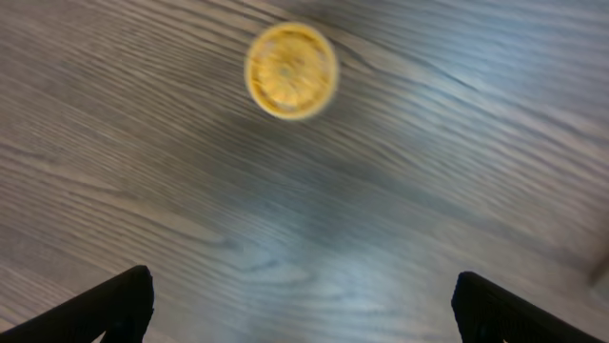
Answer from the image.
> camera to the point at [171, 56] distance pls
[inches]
around 8.0 in
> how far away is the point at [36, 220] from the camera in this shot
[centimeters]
around 26.2 cm
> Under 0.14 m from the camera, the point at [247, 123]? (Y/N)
N
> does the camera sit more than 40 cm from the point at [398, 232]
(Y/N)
N
